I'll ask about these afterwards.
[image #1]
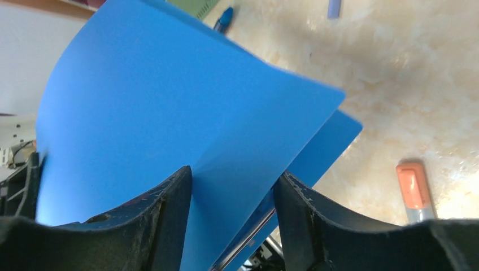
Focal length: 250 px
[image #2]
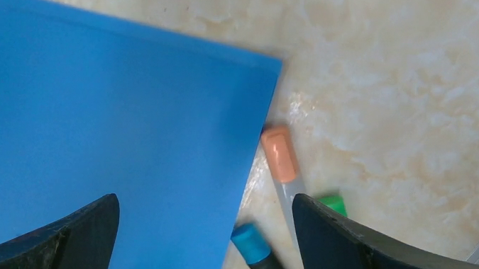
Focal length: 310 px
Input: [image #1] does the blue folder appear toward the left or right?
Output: Left
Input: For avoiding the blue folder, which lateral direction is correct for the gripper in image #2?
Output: Right
